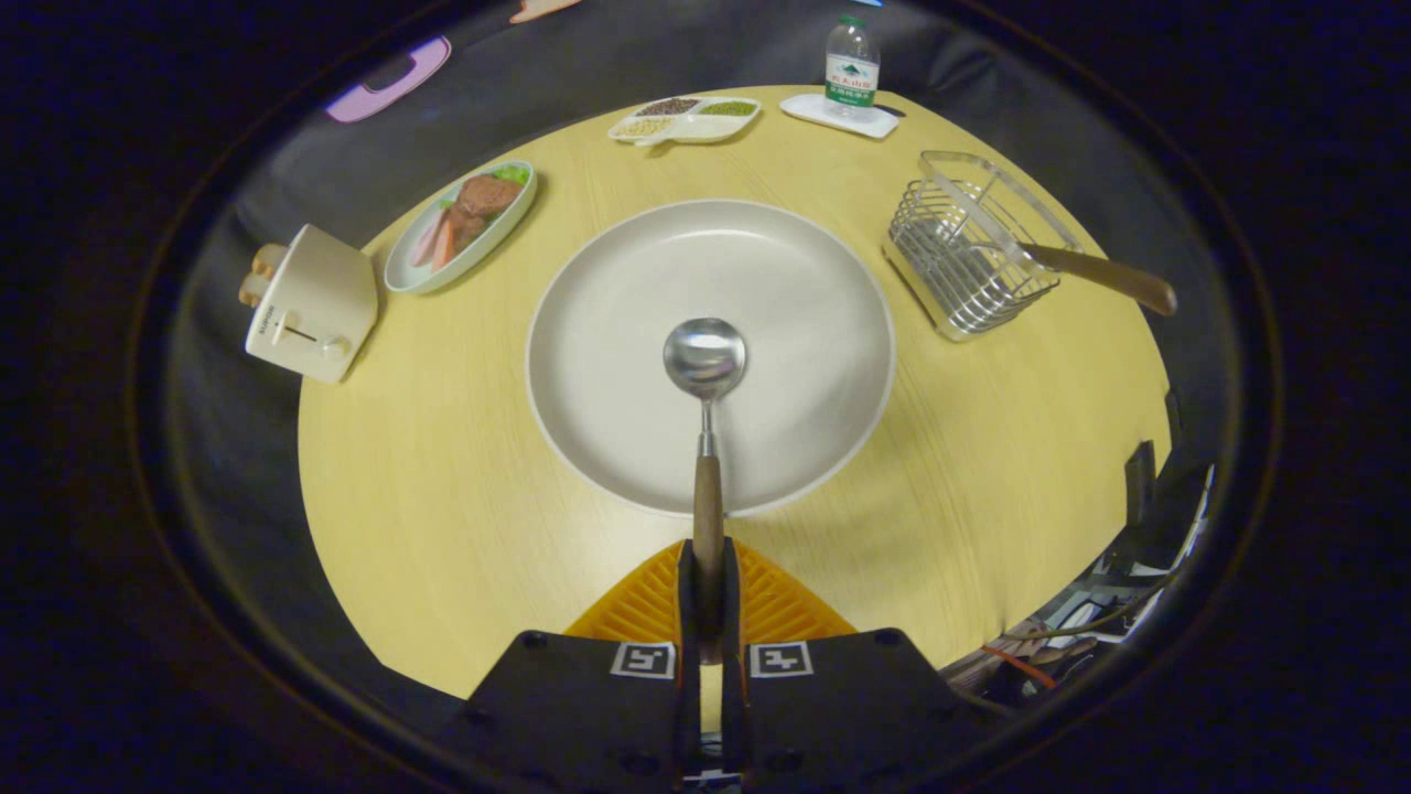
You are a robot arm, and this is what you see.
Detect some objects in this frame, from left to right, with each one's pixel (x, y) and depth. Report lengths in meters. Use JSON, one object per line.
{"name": "brown meat patty", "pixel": [464, 227], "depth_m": 0.231}
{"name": "brown meat patty", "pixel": [484, 196], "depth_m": 0.238}
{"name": "large white plate", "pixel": [815, 323], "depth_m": 0.198}

